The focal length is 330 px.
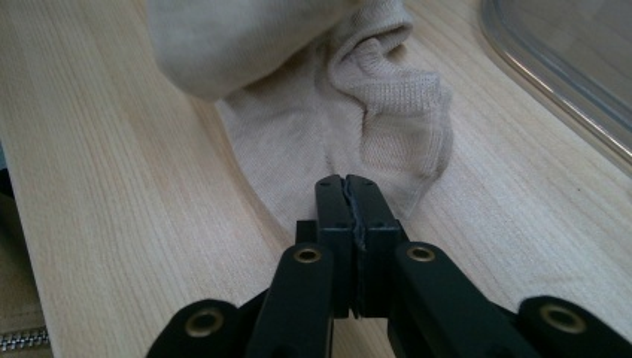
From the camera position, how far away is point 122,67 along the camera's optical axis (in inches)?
6.11

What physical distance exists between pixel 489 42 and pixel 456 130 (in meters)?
0.04

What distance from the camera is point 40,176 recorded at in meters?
0.14

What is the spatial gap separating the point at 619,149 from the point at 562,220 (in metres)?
0.03

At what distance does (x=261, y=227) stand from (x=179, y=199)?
3.6 centimetres

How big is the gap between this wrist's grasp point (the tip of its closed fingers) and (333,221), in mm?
46

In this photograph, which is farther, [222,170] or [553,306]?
[222,170]

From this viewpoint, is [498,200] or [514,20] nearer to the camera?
[498,200]

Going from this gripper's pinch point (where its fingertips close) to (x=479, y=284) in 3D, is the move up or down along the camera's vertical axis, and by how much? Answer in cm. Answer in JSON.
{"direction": "down", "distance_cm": 2.7}

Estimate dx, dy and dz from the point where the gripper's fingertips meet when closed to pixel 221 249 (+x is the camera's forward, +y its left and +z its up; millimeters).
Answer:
(5, 43, -19)

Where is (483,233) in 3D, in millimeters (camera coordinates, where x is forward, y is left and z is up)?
(108, -56, -18)

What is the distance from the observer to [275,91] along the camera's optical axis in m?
0.12

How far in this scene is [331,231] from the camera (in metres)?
0.06

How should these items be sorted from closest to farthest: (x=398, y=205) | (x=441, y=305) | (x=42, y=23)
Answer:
(x=441, y=305)
(x=398, y=205)
(x=42, y=23)

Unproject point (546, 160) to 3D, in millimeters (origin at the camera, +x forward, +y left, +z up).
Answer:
(114, -82, 7)

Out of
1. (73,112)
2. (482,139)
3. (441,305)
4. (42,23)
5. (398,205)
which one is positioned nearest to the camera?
(441,305)

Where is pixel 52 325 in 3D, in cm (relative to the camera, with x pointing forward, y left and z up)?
(11.5, 9.4, -5.3)

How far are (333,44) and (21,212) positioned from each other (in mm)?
145

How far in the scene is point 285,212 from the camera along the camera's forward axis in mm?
106

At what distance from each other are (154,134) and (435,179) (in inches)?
4.57

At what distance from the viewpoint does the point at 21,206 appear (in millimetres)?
135

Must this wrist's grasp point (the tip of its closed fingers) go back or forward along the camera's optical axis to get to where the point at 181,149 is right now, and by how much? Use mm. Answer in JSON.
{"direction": "forward", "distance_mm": 22}

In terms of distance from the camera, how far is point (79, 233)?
5.00 inches

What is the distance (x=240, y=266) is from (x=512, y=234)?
9.3 centimetres

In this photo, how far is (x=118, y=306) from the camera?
115 millimetres

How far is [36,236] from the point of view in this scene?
0.423 feet

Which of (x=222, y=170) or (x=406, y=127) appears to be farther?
(x=222, y=170)
